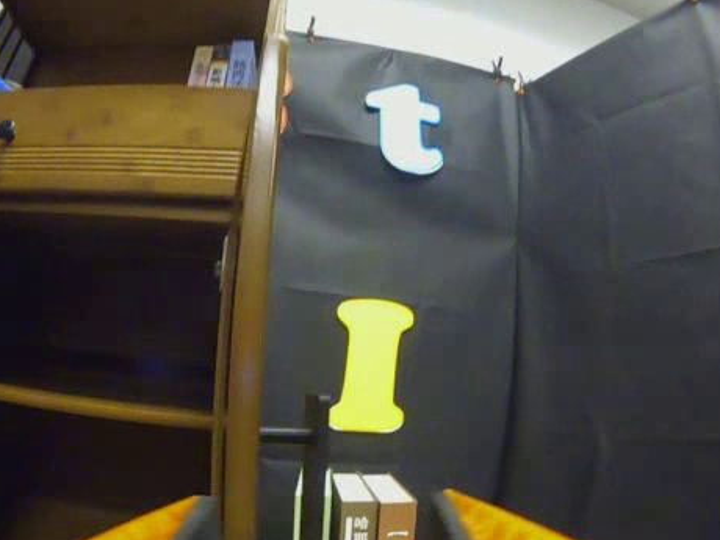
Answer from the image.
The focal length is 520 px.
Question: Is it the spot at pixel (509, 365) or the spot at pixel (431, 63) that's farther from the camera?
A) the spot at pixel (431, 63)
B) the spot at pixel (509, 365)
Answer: A) the spot at pixel (431, 63)

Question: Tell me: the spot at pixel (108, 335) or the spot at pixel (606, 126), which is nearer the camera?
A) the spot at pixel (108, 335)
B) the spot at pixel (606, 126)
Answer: A) the spot at pixel (108, 335)

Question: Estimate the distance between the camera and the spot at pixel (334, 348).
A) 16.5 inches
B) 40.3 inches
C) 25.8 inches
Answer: B) 40.3 inches

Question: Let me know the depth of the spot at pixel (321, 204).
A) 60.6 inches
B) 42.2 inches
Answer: B) 42.2 inches

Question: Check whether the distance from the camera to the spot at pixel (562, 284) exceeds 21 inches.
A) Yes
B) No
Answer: A) Yes

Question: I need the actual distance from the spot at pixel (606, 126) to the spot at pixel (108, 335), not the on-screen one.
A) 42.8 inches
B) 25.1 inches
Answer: A) 42.8 inches

